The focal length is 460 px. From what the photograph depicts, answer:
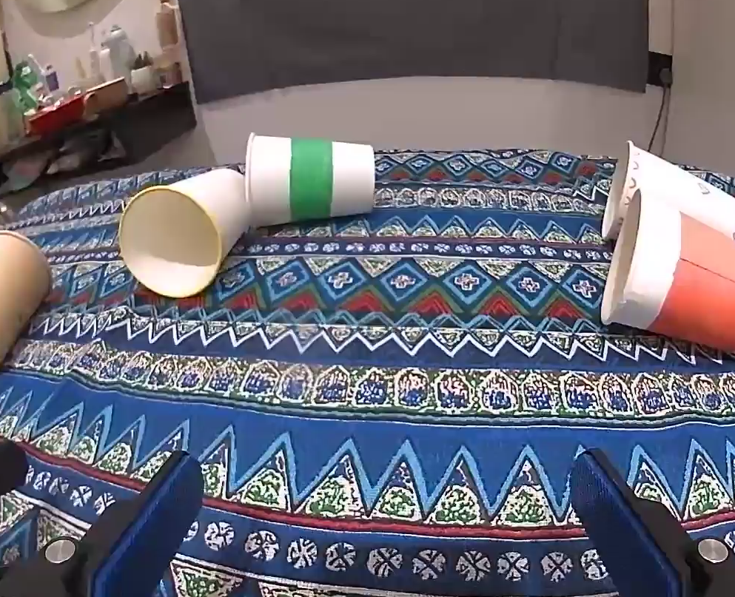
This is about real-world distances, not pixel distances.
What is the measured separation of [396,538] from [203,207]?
0.199m

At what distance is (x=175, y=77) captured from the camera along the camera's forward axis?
1.036 m

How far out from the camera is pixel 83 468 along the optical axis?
0.546 ft

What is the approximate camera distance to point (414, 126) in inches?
41.82

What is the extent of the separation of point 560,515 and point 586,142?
1.097 m

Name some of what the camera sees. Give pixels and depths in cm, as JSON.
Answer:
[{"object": "green-banded cup", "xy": [307, 178], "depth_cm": 30.8}, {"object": "yellow-rimmed cup", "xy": [179, 238], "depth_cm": 27.3}, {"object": "orange-banded cup", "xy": [692, 286], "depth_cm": 16.9}, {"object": "white printed cup", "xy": [670, 190], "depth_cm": 23.9}]

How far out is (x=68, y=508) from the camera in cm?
14.8

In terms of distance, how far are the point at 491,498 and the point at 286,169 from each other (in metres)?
0.245

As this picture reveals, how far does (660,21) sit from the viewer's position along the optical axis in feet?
2.589

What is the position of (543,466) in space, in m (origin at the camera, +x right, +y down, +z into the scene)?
(0.067, 0.063, 0.155)

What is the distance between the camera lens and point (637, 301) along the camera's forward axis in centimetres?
17.9

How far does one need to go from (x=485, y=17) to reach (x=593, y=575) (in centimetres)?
108.0

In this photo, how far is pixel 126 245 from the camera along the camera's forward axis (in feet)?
0.868

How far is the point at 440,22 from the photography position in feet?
2.962

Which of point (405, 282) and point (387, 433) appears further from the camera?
point (405, 282)

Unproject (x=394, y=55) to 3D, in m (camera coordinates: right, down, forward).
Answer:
(0.059, -0.576, 0.965)

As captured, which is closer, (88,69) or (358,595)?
(358,595)
